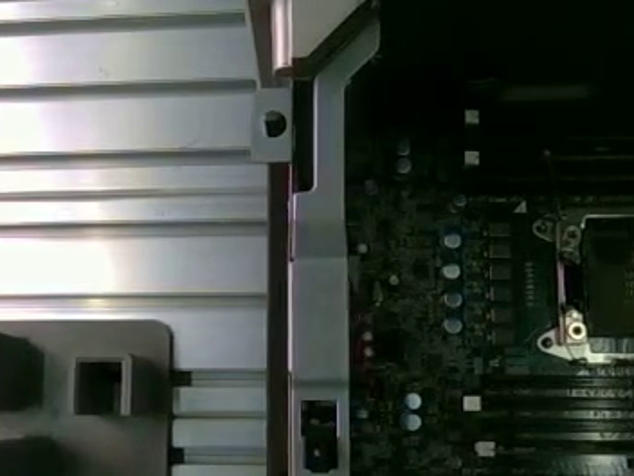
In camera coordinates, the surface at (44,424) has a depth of 346 millimeters.
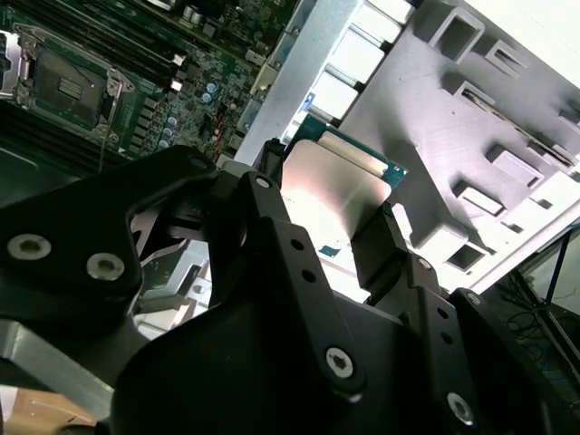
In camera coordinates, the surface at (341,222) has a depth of 152 millimeters.
